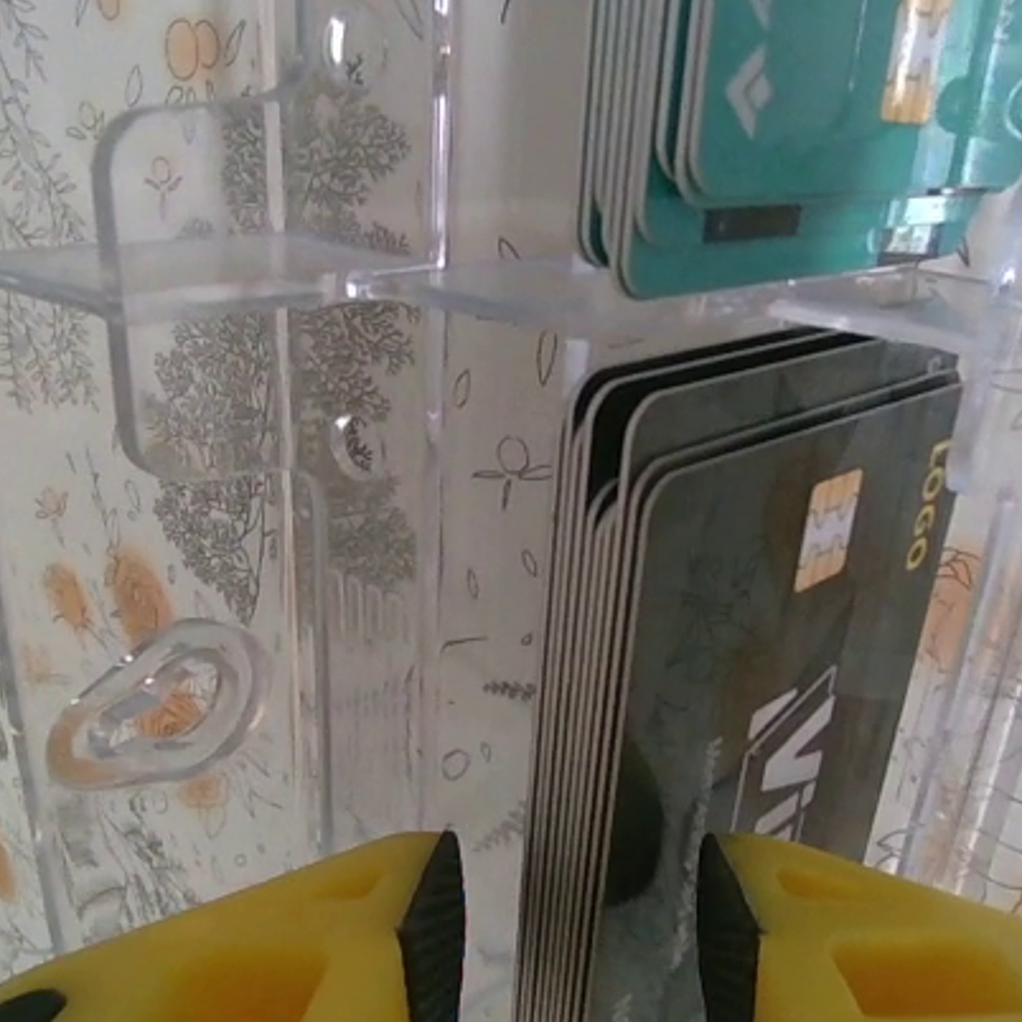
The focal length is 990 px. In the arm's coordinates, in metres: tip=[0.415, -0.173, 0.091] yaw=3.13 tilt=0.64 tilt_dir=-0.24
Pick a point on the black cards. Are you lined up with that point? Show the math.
Black cards: pixel (756, 669)
Going straight down, the gripper lands at: (579, 880)
Error right in the picture ≈ 0.012 m
Error up in the picture ≈ 0.020 m
Picture right, in the arm's axes = (cos(yaw), sin(yaw)) = (cos(3.13), sin(3.13)) = (-1.000, 0.012)
Picture up, in the arm's axes = (-sin(yaw), cos(yaw)) = (-0.012, -1.000)
Move = error right × picture right + error up × picture up = 0.012 × (-1.000, 0.012) + 0.020 × (-0.012, -1.000) = (-0.012, -0.020) m
Goal = tip + move = (0.415, -0.173) + (-0.012, -0.020) = (0.403, -0.193) m
Distance to move = √((-0.012)² + (-0.020)²) = 0.023 m
Lined up (within 0.02 m)? 0.023 ≥ 0.02, so no
